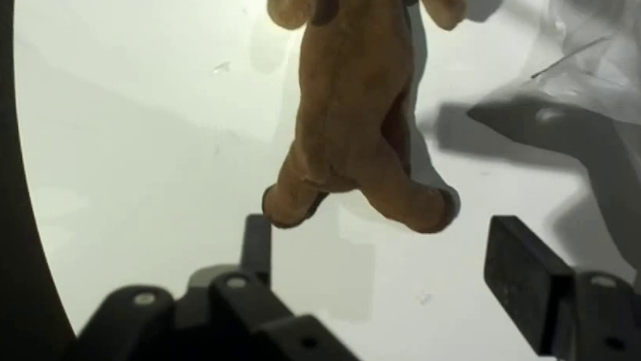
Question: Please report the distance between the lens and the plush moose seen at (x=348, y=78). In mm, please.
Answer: Approx. 280 millimeters.

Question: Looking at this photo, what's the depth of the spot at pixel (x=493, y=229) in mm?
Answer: Approx. 168 millimeters.

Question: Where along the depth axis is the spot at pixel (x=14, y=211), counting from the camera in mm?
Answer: Approx. 1396 millimeters.

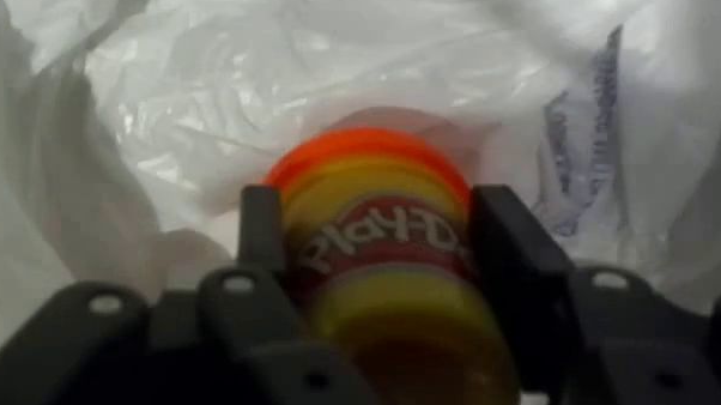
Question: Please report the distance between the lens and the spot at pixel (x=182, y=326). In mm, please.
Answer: Approx. 123 millimeters.

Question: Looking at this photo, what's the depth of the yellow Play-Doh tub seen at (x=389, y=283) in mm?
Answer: Approx. 143 millimeters.

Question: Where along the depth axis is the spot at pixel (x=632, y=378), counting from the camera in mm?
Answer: Approx. 105 millimeters.

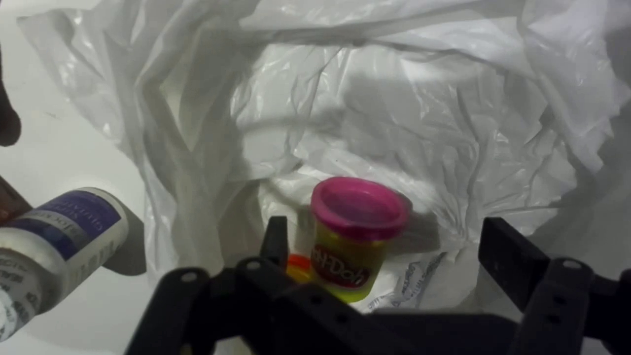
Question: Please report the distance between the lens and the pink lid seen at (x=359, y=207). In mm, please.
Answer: Approx. 197 millimeters.

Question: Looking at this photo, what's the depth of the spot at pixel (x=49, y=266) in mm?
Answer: Approx. 169 millimeters.

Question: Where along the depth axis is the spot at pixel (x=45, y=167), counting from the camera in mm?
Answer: Approx. 223 millimeters.

